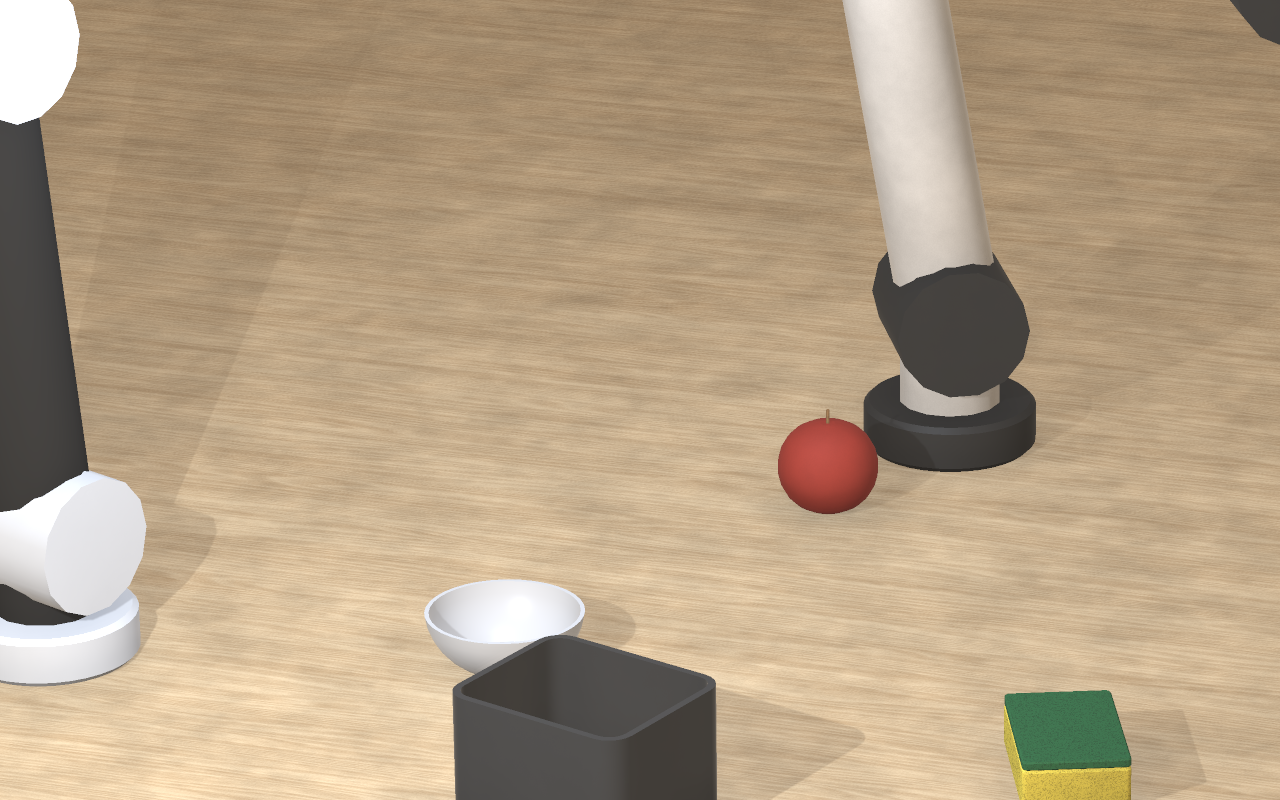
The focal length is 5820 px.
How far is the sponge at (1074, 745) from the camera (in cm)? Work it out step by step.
Real size: about 8.2 cm
Endpoints: (1005, 745), (1126, 745)
Size in pixels = 1126 - 1005 = 121 px
Distance from the camera = focal length * real size / size in pixels = 5820 * 8.2 / 121 = 394.4 cm
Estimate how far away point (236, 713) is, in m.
3.908
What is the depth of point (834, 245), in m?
4.740
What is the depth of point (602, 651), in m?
3.784
